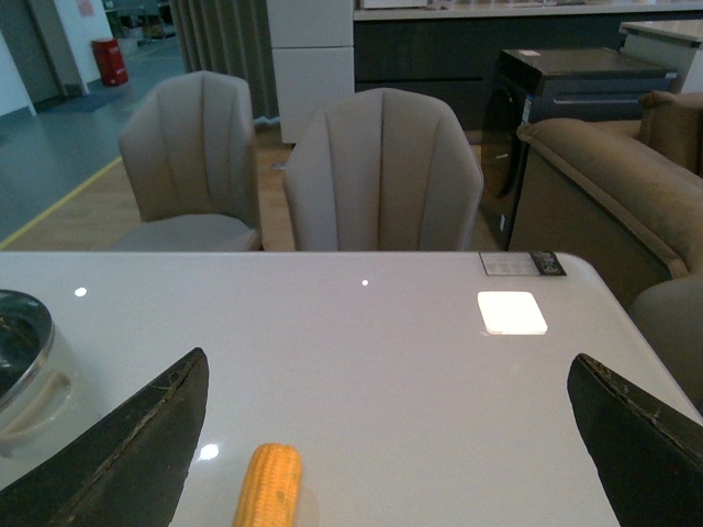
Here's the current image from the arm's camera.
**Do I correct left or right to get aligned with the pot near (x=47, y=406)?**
Left.

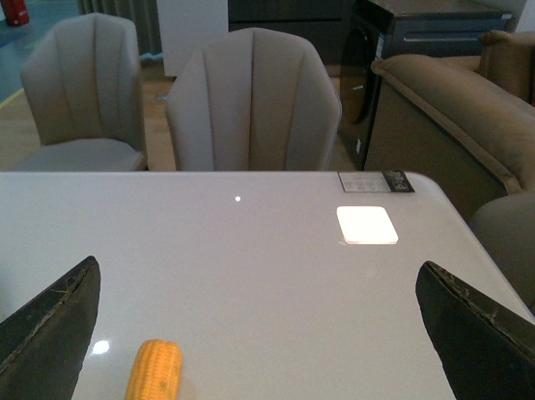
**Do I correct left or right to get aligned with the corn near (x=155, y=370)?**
Left.

